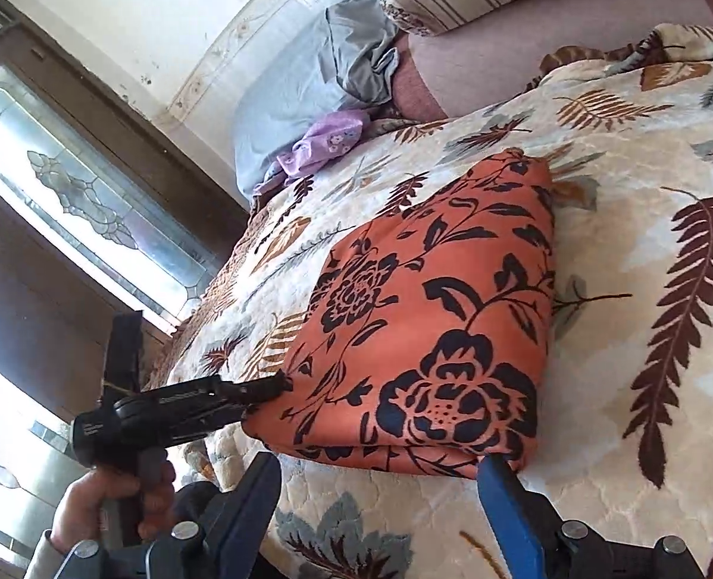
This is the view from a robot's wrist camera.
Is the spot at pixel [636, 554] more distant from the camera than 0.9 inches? Yes.
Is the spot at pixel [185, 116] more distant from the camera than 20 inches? Yes.
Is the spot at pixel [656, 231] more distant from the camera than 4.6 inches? Yes.
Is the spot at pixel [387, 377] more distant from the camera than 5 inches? Yes.
